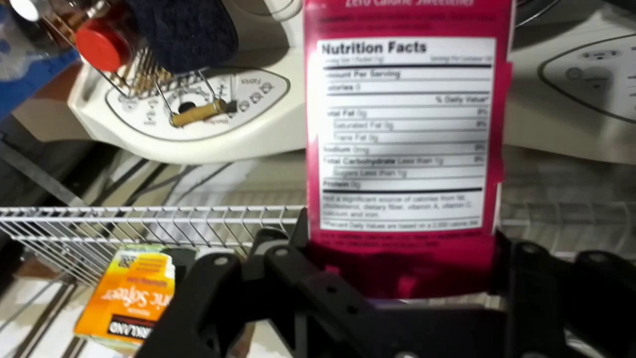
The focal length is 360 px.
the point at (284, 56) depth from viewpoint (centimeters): 58.8
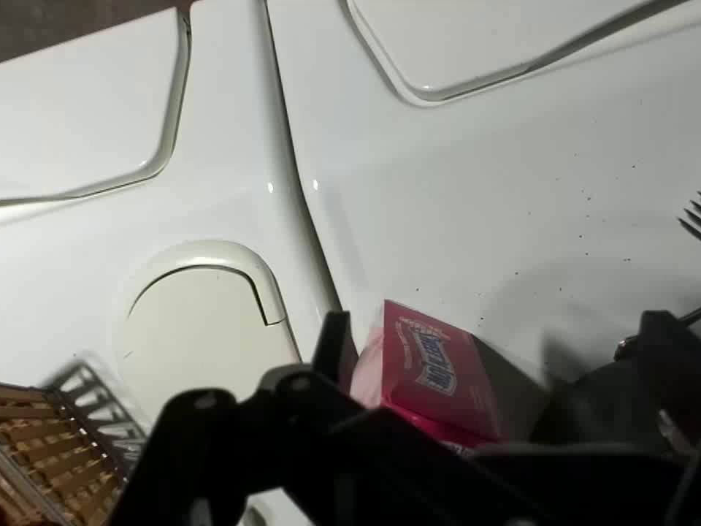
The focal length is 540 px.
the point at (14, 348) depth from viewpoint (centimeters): 43.1
